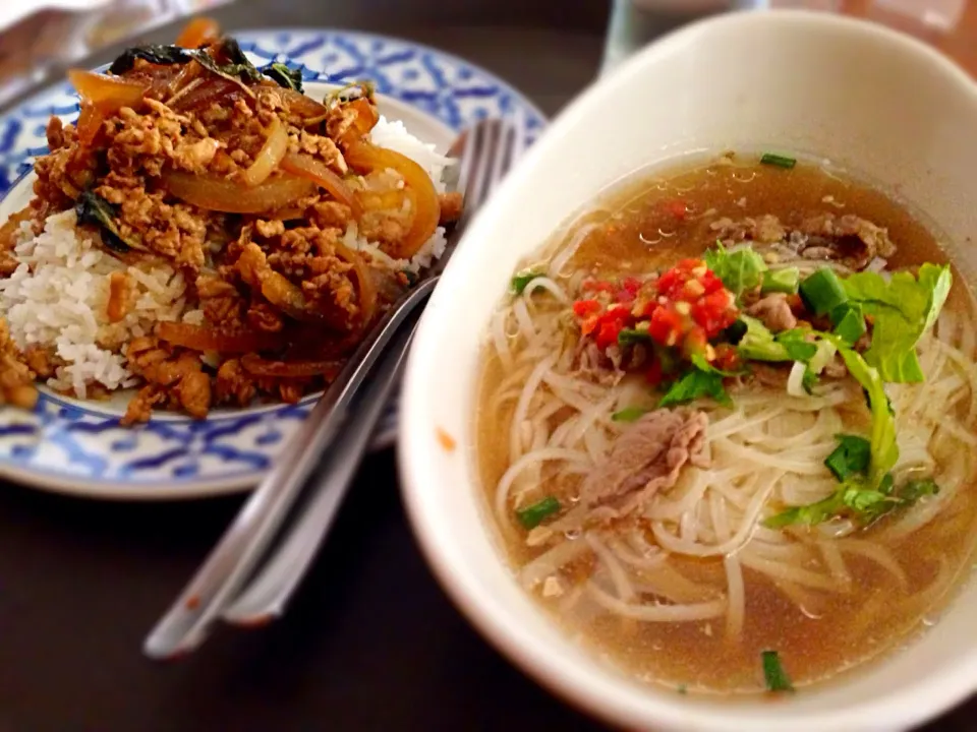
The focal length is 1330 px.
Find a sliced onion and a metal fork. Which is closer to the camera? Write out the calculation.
Sliced onion: pixel (237, 191), depth ≈ 39.4 cm
Metal fork: pixel (323, 442), depth ≈ 32.8 cm
Comparison: 32.8 < 39.4
Closer: metal fork
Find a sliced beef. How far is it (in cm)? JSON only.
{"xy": [813, 236], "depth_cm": 38.3}
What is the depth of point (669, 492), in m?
0.320
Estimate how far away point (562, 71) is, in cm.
49.8
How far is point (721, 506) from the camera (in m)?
0.321
